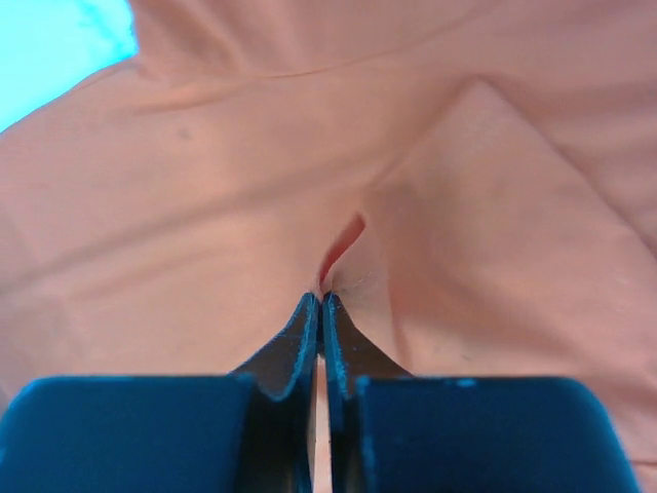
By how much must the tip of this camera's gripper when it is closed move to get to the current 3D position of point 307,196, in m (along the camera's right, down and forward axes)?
(-0.007, -0.045, 0.044)

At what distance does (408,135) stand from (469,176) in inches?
1.23

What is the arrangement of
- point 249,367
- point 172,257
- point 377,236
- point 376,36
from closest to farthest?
point 249,367
point 376,36
point 377,236
point 172,257

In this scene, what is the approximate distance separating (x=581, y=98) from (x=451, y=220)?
6.6 centimetres

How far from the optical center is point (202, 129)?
19.5 cm

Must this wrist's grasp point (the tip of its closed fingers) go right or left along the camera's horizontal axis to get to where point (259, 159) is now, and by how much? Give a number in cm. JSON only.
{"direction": "left", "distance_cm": 3.0}

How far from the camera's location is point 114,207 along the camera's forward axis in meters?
0.228

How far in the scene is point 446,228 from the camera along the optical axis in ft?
0.589

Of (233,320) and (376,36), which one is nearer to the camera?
(376,36)

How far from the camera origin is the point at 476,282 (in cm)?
18.3

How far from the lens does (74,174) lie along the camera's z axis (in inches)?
8.94

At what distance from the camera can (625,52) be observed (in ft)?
0.460

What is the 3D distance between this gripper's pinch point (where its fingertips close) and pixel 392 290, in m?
0.059

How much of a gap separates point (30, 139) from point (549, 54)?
0.869 ft

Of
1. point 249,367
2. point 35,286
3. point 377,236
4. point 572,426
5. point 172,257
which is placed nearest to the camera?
point 572,426

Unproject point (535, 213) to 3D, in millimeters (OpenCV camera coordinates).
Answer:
(87, -14, 166)

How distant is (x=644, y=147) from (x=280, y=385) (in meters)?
0.161

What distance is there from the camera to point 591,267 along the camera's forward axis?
16.7 cm

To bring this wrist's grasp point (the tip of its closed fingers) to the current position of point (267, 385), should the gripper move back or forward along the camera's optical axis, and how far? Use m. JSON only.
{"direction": "back", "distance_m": 0.079}

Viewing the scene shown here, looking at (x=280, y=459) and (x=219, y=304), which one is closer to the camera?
(x=280, y=459)

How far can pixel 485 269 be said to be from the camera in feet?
0.590

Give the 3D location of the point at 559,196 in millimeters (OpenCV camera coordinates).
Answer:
(95, -21, 161)

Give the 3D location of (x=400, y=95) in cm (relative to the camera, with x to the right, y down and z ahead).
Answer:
(3.1, -6.3, 16.5)

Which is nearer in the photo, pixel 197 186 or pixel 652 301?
pixel 652 301

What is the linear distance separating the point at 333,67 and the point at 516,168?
0.087 metres

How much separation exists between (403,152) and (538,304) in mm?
91

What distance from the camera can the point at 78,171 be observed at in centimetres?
22.6
